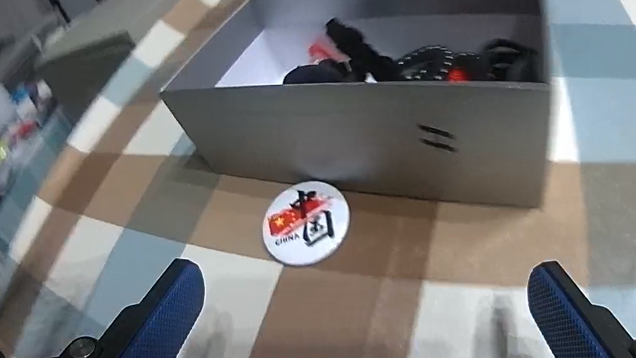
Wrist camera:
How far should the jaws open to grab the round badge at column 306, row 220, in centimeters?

4.3 cm

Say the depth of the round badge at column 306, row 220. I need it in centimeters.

17.4 cm

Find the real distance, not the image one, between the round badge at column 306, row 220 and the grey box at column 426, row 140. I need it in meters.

0.067 m

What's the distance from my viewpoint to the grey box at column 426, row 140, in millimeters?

145 mm

